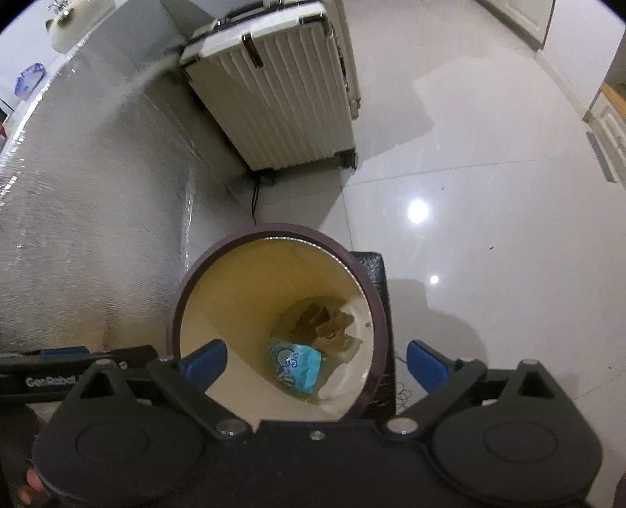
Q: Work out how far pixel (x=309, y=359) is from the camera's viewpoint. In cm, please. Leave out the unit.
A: 46.4
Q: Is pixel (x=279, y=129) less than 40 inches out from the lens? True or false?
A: true
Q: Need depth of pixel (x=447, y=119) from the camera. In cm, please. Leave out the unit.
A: 87.9
